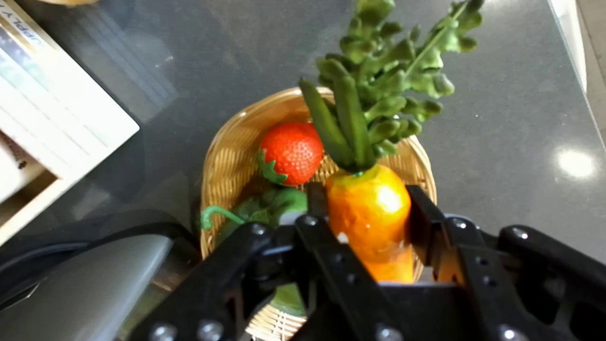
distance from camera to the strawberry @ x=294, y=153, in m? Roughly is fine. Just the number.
0.23
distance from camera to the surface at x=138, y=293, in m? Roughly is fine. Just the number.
0.24
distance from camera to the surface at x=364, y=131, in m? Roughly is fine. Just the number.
0.14
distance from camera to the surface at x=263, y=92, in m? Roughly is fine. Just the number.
0.25
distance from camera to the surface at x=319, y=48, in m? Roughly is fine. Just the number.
0.24
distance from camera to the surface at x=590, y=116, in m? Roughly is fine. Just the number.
0.25
